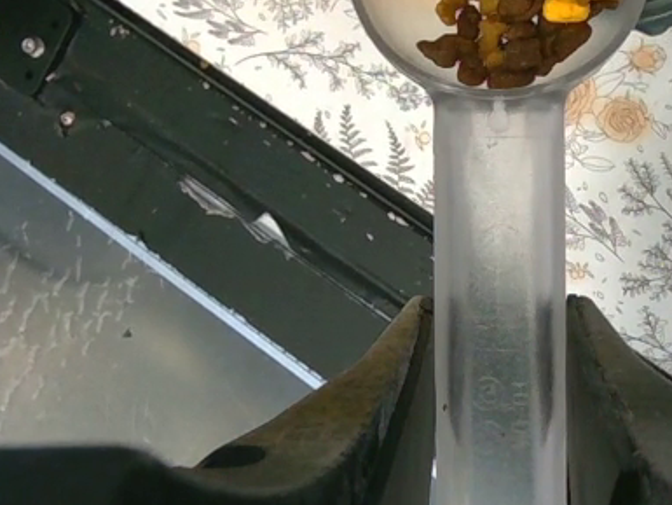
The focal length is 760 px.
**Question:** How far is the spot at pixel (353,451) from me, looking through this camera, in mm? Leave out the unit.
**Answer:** 76

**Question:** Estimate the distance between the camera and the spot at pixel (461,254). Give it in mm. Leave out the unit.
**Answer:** 126

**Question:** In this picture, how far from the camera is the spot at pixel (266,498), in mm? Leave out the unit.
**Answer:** 45

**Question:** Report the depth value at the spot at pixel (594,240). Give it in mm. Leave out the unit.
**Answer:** 444

